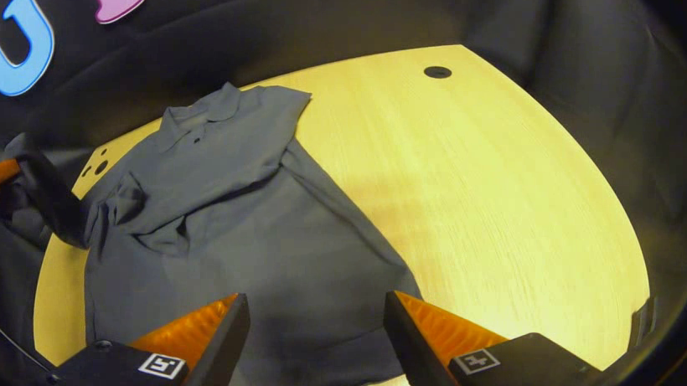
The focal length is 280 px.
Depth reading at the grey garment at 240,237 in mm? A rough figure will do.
about 298 millimeters

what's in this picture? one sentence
A dark grey collared shirt lies partly folded on a light wooden table, with gripper fingers at the bottom edge and dark fabric around the table.

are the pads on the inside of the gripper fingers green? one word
Orange

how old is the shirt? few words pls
can't tell from the photo

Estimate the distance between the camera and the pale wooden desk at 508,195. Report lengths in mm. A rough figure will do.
about 280 millimeters

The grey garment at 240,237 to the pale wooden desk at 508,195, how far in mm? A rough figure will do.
about 326 millimeters

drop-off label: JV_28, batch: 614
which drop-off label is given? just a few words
drop-off label is JV_28

